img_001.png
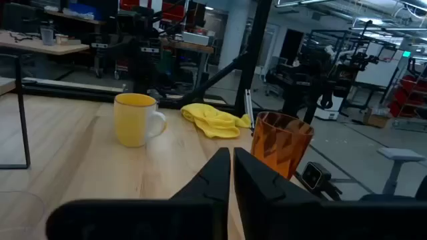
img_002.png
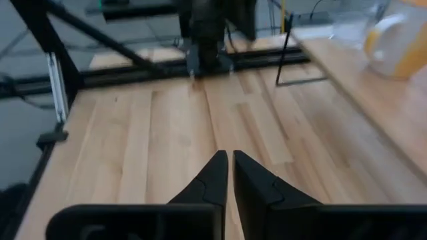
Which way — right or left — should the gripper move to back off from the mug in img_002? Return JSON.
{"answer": "left"}
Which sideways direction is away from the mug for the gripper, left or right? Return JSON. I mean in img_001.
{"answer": "right"}
